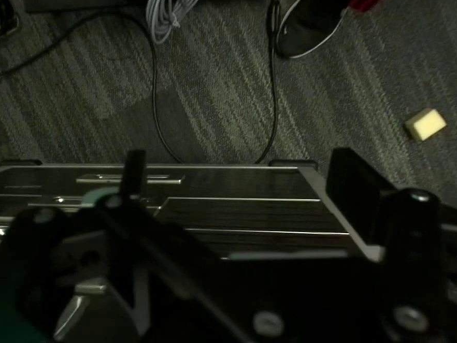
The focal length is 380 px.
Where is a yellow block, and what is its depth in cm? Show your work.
Location: (427, 125)
Edges: (417, 113), (432, 134)
Span in pixels = sqrt((432 - 417)^2 + (134 - 113)^2) = 26 px
True span ≈ 6.0 cm
Depth = focal length * true span / span in pixels = 380 * 6.0 / 26 = 87.7 cm
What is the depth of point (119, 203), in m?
0.114
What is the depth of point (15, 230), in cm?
10.5
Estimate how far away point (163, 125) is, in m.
1.029
